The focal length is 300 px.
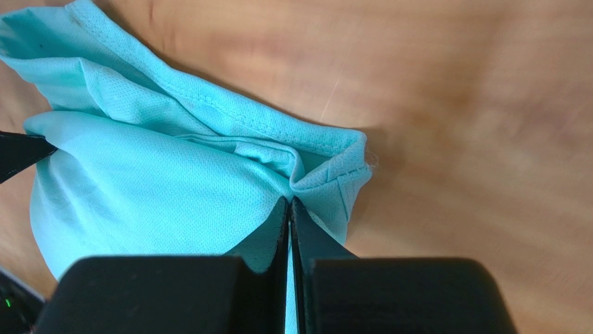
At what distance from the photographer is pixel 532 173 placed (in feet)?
0.35

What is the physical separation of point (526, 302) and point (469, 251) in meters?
0.03

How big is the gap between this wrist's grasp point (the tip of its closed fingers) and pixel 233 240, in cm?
4.1

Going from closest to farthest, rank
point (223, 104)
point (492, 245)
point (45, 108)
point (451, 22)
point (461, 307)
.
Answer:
point (461, 307) < point (451, 22) < point (492, 245) < point (223, 104) < point (45, 108)

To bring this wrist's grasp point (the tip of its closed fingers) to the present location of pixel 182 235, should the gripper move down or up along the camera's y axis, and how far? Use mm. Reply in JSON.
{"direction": "down", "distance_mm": 24}

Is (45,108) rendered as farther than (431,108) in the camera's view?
Yes

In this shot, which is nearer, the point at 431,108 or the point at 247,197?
the point at 431,108

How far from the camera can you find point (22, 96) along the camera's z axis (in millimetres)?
236

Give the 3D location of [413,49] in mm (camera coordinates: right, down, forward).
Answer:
(44, -43, 109)

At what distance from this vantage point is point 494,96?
0.340 ft

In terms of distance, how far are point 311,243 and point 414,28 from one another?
8.4 cm

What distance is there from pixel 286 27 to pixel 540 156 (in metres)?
0.11

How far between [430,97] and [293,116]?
0.193ft

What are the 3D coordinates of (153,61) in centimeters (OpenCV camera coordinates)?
(-7.4, -5.5, 15.7)

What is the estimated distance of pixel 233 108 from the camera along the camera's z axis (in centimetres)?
14.7

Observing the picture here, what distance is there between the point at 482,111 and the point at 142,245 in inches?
7.76

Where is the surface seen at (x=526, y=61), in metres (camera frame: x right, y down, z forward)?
(0.076, -0.034, 0.097)

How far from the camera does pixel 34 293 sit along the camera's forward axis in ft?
1.31

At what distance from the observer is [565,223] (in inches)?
4.26

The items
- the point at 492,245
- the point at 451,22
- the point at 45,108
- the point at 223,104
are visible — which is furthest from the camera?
the point at 45,108

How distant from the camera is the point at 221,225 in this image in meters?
0.16

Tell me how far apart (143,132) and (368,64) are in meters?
0.12

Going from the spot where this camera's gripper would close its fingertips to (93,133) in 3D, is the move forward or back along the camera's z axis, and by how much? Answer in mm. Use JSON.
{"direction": "forward", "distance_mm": 27}

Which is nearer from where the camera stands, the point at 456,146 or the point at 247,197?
the point at 456,146

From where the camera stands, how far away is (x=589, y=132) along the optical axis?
96 millimetres

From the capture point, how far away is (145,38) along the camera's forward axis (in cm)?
16.1

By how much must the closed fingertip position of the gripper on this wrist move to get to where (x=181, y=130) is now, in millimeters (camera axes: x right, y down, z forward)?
(-60, -37, 14)
